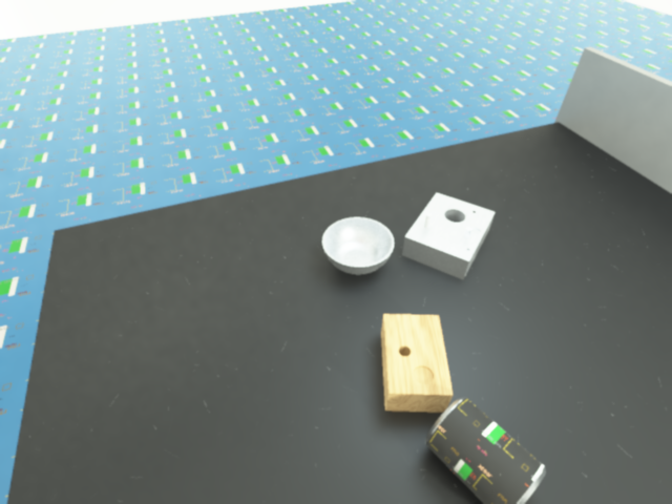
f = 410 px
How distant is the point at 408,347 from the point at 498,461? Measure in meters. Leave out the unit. 0.169
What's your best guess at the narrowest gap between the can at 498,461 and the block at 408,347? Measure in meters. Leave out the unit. 0.009
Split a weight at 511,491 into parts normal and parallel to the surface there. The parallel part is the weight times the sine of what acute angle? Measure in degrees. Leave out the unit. 36
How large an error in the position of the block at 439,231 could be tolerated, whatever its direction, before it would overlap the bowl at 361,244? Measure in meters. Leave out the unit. 0.022
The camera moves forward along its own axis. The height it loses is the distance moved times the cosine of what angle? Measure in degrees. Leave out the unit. 45
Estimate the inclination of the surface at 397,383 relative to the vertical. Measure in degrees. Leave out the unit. 90
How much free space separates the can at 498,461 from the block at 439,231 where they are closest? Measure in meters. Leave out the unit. 0.239
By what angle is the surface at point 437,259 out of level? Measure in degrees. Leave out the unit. 90
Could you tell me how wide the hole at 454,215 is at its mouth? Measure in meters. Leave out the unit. 0.039
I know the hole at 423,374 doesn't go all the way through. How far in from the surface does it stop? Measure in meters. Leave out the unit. 0.003
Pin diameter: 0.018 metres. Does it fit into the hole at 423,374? yes
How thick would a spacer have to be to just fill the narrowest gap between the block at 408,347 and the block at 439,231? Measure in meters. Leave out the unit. 0.130
